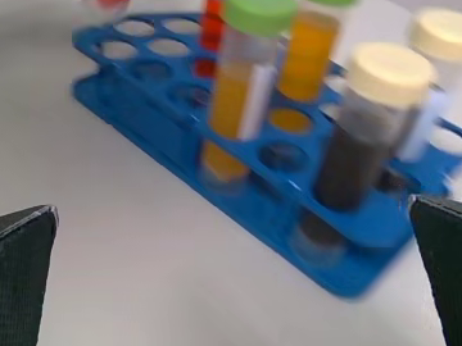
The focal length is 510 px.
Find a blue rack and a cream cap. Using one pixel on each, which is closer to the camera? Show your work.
Blue rack: pixel (148, 92), depth ≈ 29.5 cm
Cream cap: pixel (388, 73), depth ≈ 20.2 cm
Compare the depths: 20.2 < 29.5
Answer: cream cap
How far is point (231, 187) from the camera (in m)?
0.29
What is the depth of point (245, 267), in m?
0.26
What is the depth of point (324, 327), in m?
0.24
